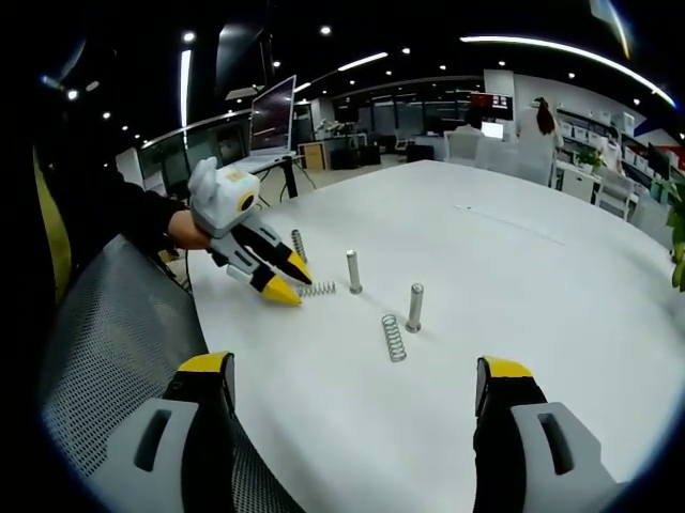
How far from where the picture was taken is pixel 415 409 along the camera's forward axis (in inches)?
6.15

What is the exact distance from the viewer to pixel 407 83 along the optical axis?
4142mm

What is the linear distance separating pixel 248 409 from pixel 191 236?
0.21m

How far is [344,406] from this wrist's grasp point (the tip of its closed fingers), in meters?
0.08

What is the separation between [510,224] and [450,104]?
535.0 centimetres

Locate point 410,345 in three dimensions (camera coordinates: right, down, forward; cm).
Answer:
(6.1, 8.7, 21.6)

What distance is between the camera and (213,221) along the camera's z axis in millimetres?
212

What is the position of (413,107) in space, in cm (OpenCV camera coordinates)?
(148.0, -364.7, 433.4)

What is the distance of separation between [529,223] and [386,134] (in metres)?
5.48

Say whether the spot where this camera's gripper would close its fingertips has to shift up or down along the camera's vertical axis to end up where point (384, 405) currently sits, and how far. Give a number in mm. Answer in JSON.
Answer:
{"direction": "down", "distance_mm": 62}

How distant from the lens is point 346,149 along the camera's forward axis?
15.107 ft

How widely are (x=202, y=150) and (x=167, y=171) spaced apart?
104.6 centimetres

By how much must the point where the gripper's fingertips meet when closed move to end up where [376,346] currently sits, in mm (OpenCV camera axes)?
(22, 26, 94)

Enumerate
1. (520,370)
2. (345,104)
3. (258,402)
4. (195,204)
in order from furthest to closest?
(345,104), (195,204), (258,402), (520,370)

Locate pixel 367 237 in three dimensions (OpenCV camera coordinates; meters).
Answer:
(0.031, -0.043, 0.422)

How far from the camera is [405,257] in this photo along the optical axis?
354mm

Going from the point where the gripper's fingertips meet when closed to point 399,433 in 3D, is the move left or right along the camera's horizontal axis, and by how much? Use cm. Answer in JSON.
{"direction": "right", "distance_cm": 3.5}

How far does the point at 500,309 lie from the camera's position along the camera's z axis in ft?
0.76

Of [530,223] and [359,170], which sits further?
[359,170]

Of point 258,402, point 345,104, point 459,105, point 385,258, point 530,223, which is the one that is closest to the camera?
point 258,402

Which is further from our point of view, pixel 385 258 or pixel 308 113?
pixel 308 113

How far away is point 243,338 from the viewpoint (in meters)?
0.24

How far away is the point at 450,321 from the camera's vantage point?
23.4 cm

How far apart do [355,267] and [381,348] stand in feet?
0.34

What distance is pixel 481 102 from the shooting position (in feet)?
7.01

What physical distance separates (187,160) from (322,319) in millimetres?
6003
